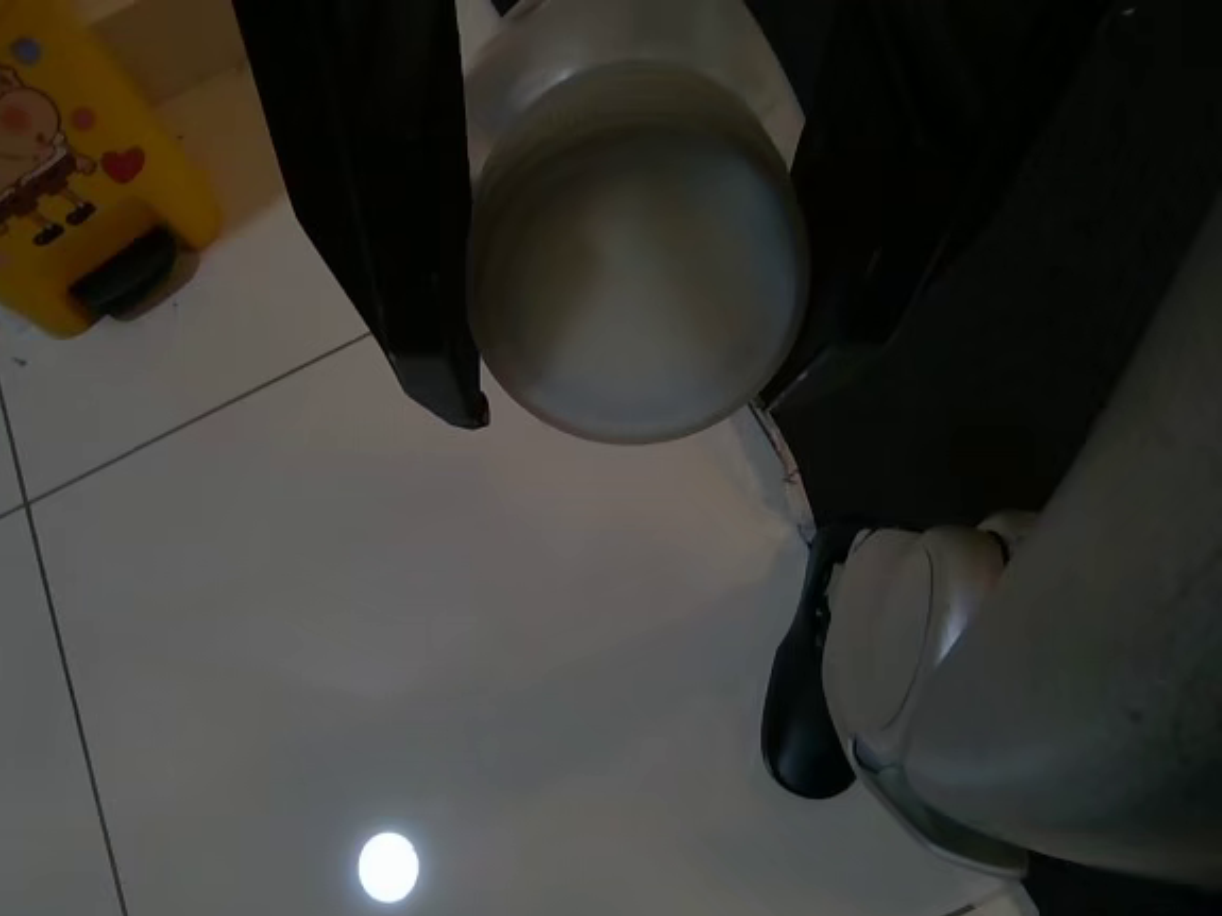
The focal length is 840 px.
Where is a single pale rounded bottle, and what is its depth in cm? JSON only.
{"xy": [636, 266], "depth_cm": 8.3}
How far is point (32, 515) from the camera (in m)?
0.68
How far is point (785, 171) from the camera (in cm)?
8.0
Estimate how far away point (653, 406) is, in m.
0.09
